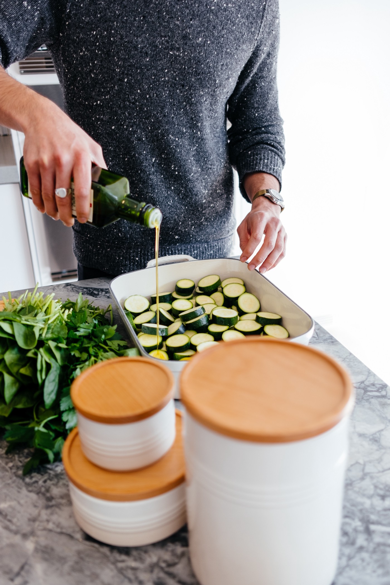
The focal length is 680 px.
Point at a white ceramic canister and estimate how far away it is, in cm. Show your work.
Location: (127, 496)
Edge pixels: (69, 489), (184, 503)
Size in the image = √((184 − 69)² + (503 − 489)²) = 116 px
Real size ≈ 12.5 cm
Distance from the camera = focal length × real size ÷ size in the image = 680 × 12.5 ÷ 116 = 73.3 cm
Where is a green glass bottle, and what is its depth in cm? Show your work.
Location: (108, 200)
Edge pixels: (20, 174), (162, 216)
Size in the image = √((162 − 20)² + (216 − 174)²) = 148 px
Real size ≈ 21.4 cm
Distance from the camera = focal length × real size ÷ size in the image = 680 × 21.4 ÷ 148 = 98.3 cm
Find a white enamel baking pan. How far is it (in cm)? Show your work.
Location: (195, 274)
Edge pixels: (111, 281), (311, 317)
Size in the image = √((311 − 111)² + (317 − 281)²) = 203 px
Real size ≈ 35.6 cm
Distance from the camera = focal length × real size ÷ size in the image = 680 × 35.6 ÷ 203 = 119.3 cm
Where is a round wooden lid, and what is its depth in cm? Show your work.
Location: (265, 389)
Edge pixels: (180, 385), (352, 395)
Size in the image = √((352 − 180)² + (395 − 385)²) = 172 px
Real size ≈ 16.7 cm
Distance from the camera = focal length × real size ÷ size in the image = 680 × 16.7 ÷ 172 = 66.0 cm
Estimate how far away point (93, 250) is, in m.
1.36
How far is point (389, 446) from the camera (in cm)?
85.9
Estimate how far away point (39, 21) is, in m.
1.14
